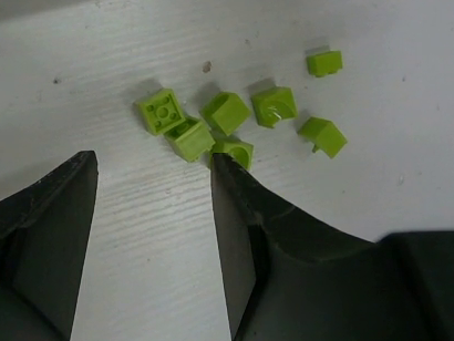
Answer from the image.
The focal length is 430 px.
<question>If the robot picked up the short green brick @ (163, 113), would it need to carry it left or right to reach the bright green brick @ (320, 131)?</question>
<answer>Right</answer>
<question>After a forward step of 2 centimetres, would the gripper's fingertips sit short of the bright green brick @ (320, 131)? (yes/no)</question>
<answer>Yes</answer>
